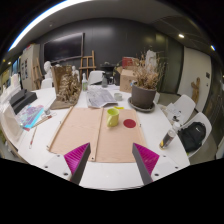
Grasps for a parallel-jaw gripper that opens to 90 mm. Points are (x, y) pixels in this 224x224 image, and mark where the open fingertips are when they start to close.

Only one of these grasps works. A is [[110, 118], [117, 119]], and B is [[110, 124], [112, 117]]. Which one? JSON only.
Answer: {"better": "B", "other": "finger_hits_object"}

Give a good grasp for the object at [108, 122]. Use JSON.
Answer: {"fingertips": [[105, 117], [119, 117]]}

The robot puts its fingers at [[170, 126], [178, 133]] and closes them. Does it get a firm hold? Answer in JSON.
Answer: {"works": true}

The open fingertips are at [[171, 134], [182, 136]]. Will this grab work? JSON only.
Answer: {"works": false, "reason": "misses"}

